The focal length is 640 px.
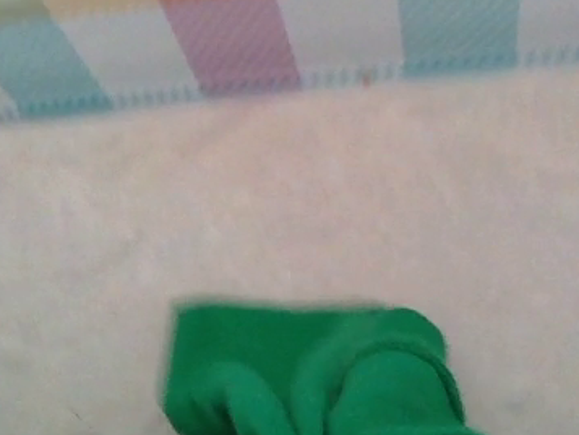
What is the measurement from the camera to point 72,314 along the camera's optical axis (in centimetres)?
45.6

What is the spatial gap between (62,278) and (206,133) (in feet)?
0.51

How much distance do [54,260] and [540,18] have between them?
403 mm

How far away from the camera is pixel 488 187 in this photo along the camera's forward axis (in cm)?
43.2

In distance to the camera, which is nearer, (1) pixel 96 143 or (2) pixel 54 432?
(2) pixel 54 432

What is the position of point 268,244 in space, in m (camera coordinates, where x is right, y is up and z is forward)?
(-0.014, -0.019, 0.449)

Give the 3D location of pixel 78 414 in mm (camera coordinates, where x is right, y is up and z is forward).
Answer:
(-136, -128, 413)

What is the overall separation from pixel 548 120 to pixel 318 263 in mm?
195

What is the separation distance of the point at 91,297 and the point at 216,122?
168mm

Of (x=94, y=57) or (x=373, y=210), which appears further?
(x=94, y=57)

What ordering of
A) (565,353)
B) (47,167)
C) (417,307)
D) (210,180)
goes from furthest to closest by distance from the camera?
(47,167) > (210,180) > (417,307) > (565,353)

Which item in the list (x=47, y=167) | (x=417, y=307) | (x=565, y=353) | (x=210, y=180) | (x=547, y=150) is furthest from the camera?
(x=47, y=167)

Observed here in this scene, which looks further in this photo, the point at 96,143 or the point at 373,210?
the point at 96,143

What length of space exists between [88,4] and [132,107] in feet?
0.33

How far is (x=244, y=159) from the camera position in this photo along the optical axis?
19.44 inches

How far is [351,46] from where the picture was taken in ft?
1.67

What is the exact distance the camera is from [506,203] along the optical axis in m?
0.42

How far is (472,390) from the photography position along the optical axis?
1.187 feet

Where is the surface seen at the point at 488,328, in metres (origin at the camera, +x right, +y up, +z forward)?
(0.122, -0.068, 0.379)

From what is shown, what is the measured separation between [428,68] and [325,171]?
13.0cm

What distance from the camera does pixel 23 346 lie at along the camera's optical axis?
0.45m

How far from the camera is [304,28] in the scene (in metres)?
0.50

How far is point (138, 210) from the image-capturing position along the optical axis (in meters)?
0.49
